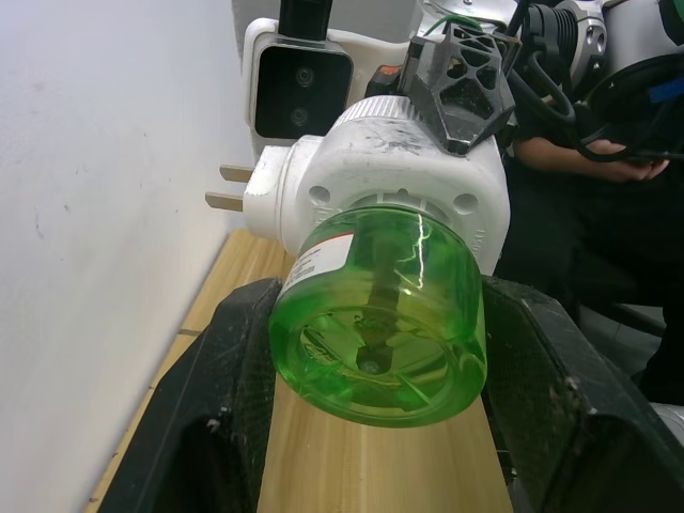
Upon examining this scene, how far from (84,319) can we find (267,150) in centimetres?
25.2

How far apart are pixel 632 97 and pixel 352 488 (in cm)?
29.5

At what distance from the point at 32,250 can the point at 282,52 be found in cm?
20.0

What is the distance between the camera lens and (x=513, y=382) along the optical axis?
0.075 metres

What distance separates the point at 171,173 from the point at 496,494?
400mm

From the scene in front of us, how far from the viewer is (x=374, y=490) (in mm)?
294

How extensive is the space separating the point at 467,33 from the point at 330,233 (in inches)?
3.06

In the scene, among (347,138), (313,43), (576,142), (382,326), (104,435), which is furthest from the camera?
(104,435)

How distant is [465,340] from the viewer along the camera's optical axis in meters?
0.072

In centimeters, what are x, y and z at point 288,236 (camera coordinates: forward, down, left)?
(11.5, -0.5, 1.5)

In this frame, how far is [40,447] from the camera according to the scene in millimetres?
261

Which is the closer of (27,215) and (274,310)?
(274,310)

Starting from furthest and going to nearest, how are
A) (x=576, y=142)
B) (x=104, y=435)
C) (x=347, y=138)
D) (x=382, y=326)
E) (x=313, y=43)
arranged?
(x=104, y=435)
(x=576, y=142)
(x=313, y=43)
(x=347, y=138)
(x=382, y=326)

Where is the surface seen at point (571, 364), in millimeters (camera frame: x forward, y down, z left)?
(61, 16, -34)

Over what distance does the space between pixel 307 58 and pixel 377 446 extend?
27.6 cm

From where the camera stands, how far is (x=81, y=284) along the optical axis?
0.972ft

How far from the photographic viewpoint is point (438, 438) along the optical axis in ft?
1.070

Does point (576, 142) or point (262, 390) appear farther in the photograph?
point (576, 142)

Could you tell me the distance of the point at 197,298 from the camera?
488 mm

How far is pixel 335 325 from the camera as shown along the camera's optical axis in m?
0.076

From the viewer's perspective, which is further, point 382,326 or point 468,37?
point 468,37

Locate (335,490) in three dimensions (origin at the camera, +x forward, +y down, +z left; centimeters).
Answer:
(29.5, 16.7, 0.5)

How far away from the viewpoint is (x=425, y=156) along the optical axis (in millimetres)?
91
